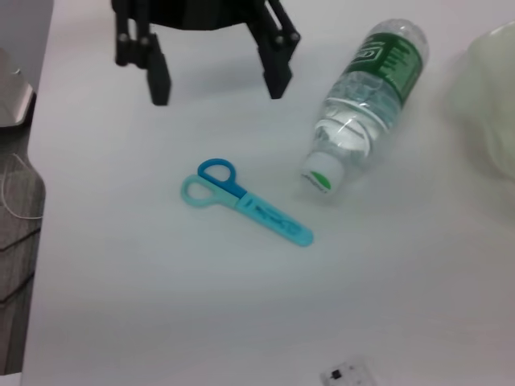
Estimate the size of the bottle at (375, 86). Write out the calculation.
Actual span ≈ 16.8 cm
Opposite edges: (308, 188), (416, 26)
Span in pixels = √((416 − 308)² + (188 − 26)²) = 195 px
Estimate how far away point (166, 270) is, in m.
0.371
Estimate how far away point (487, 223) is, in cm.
36.3
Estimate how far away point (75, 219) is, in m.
0.411
